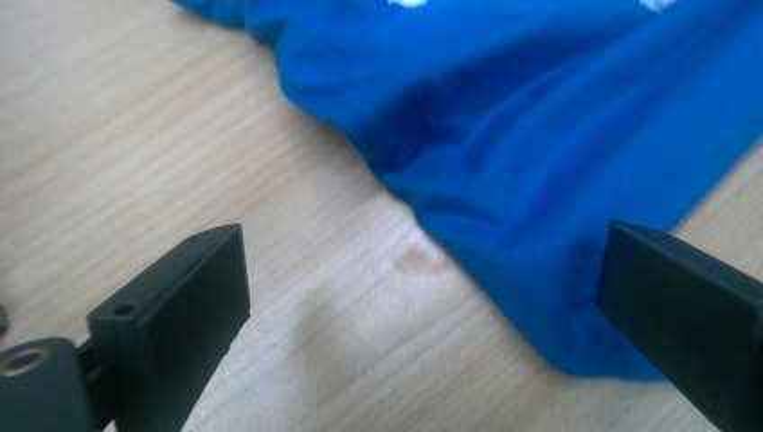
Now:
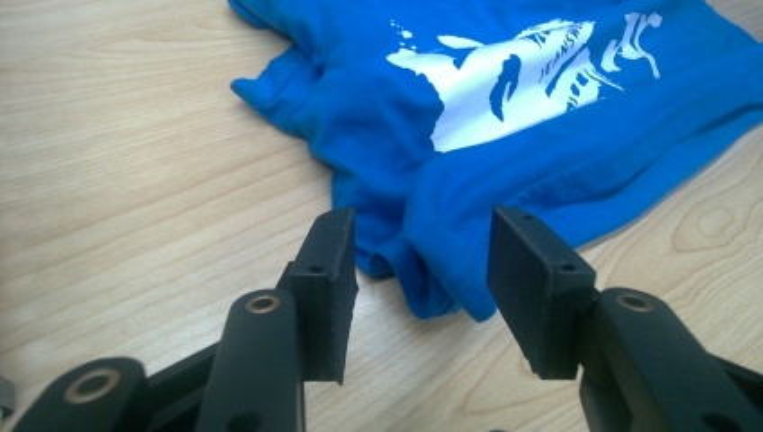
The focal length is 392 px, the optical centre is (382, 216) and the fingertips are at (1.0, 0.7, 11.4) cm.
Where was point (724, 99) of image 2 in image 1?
out of view
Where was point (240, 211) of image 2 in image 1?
[190, 114]
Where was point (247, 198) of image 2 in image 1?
[195, 101]
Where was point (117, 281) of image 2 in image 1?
[81, 202]
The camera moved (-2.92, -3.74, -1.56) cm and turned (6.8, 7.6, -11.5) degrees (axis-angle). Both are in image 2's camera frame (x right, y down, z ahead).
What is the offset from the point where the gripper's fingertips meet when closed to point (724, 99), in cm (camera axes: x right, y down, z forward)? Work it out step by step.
Same point in image 1: out of view, so can't triangulate
Depth by eye ≈ 22.3 cm
Right of the camera ≈ 19.7 cm
Down from the camera ≈ -6.7 cm
From the fingertips = (right, down, depth) - fingertips = (19.7, -6.7, 22.3) - (1.0, 0.7, 11.4) = (18.7, -7.4, 10.9) cm
Between the fingers? no
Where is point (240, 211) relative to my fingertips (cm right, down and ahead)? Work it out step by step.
Same point in image 1: (190, 114)
Lens distortion: small
Corrected for the turn = (190, 114) rotated by (-6.8, -7.6, 11.5) degrees = (150, 114)
Parallax in y = 114 - 211 = -97 px
Pixels from centre = 114 - 216 = -102 px
Depth = (focal length * move down - pixels from centre * move ahead) / parallax = (392 * (-3.74) - (-102) * (-1.56)) / (-97) = (-1466.08 - 159.12) / (-97) = -1625.2 / (-97) = 16.8 cm
Right of the camera = (x - centre x) * depth / focal length = (240 - 382) * 16.8 / 392 = -6.1 cm
Down from the camera = (y - centre y) * depth / focal length = (211 - 216) * 16.8 / 392 = -0.2 cm
From the fingertips = (right, down, depth) - fingertips = (-6.1, -0.2, 16.8) - (1.0, 0.7, 11.4) = (-7.1, -0.9, 5.4) cm
Between the fingers? no
